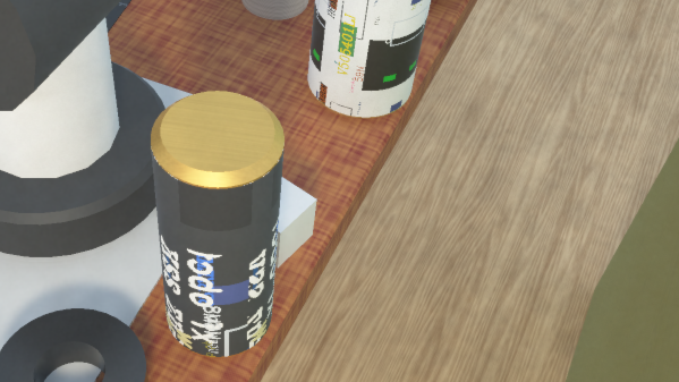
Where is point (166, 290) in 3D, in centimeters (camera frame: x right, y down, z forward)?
(-8.1, 4.7, 41.9)

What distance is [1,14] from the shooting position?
348mm

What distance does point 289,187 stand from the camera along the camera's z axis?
47.9 cm

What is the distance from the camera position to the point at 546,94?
5.751ft

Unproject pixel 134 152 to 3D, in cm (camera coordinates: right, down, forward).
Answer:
(-10.8, -2.0, 47.5)

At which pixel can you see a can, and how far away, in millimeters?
(218, 218), 356 millimeters

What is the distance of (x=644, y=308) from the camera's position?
921 millimetres

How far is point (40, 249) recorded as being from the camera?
45.8 cm

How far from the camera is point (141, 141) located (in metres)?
0.481

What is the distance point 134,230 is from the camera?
485mm

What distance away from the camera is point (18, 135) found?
17.09 inches

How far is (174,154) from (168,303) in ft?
0.344
